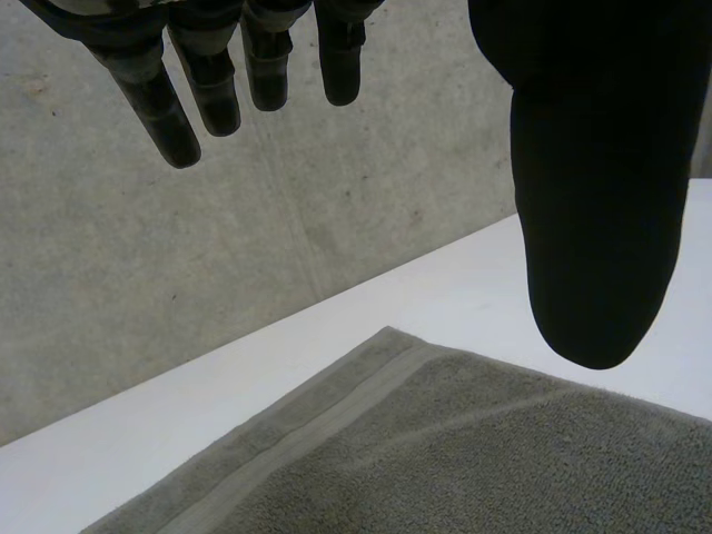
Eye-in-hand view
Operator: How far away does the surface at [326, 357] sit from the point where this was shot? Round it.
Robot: ~54 cm
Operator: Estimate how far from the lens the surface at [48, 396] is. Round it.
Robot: ~59 cm
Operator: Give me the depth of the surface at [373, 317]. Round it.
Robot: ~60 cm
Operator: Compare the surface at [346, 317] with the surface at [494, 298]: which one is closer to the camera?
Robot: the surface at [494, 298]
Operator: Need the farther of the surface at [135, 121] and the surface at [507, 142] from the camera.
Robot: the surface at [507, 142]
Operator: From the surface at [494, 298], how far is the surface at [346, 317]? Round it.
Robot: ~21 cm
